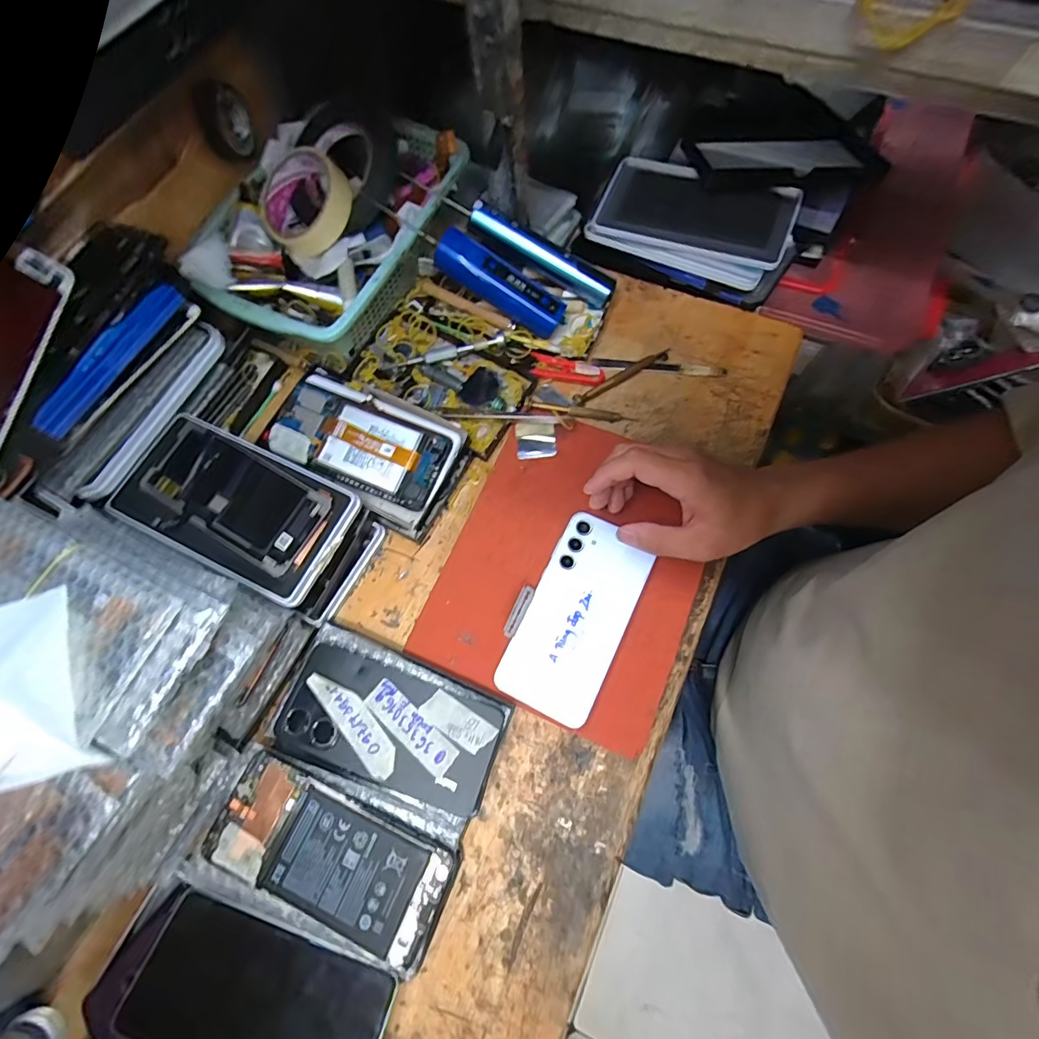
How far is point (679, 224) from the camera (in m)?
0.458
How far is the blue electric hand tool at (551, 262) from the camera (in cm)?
46.7
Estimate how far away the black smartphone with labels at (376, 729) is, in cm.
35.0
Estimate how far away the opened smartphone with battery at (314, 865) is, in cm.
32.5
